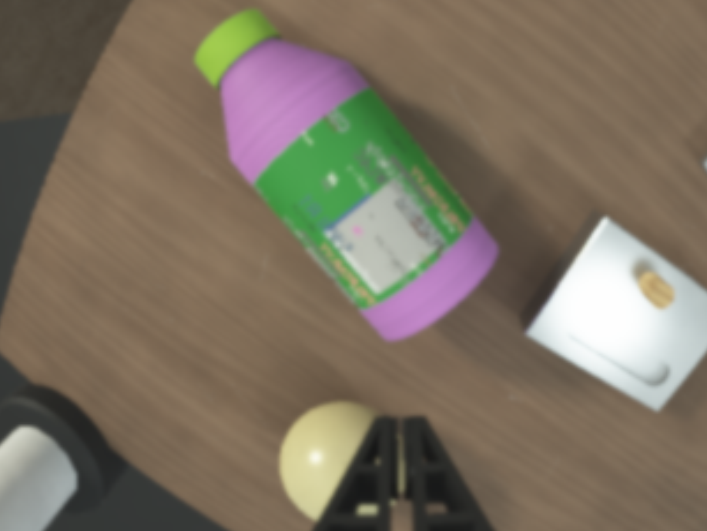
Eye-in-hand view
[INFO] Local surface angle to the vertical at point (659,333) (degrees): 90
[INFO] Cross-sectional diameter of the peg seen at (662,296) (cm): 1.1
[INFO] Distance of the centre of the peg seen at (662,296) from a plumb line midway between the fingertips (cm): 9.7
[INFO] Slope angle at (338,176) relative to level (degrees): 10
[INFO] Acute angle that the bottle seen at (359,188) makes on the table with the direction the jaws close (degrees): 51
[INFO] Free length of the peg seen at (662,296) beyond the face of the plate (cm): 1.4
